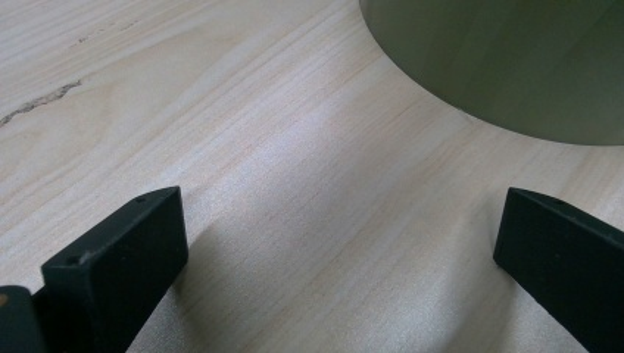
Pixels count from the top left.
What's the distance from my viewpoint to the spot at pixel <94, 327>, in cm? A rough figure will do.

5 centimetres

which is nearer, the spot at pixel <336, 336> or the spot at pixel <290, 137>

the spot at pixel <336, 336>

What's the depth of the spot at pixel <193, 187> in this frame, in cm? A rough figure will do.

11 centimetres

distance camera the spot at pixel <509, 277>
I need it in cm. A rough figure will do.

9 centimetres

